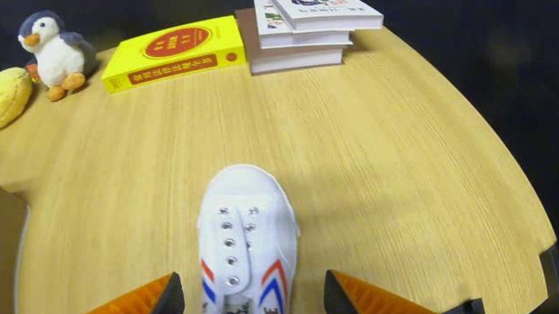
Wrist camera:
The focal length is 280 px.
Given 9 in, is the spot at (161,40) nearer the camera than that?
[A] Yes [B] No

[B] No

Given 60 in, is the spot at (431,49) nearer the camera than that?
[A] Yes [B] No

[A] Yes

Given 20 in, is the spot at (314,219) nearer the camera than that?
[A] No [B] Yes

[B] Yes

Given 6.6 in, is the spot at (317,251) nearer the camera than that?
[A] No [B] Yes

[A] No

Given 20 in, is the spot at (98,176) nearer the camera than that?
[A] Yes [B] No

[A] Yes

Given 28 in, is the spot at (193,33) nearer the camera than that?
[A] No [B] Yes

[B] Yes

